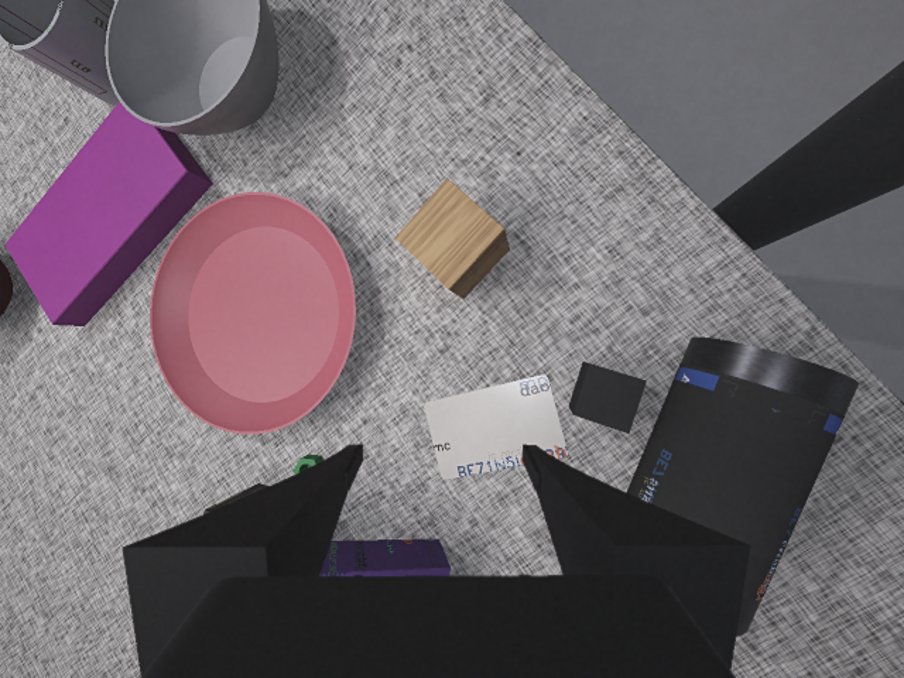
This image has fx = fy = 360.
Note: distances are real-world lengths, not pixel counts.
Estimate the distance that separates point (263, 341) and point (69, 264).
183 mm.
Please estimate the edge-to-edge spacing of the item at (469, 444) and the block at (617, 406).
8 mm.
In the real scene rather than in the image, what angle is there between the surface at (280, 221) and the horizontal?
33°.
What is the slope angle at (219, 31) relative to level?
50°.
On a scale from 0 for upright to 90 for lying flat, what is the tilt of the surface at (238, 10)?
36°.
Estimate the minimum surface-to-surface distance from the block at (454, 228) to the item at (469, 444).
62 mm.
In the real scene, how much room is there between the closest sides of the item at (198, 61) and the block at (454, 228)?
148 mm.
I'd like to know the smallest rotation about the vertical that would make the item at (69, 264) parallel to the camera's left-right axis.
40°.
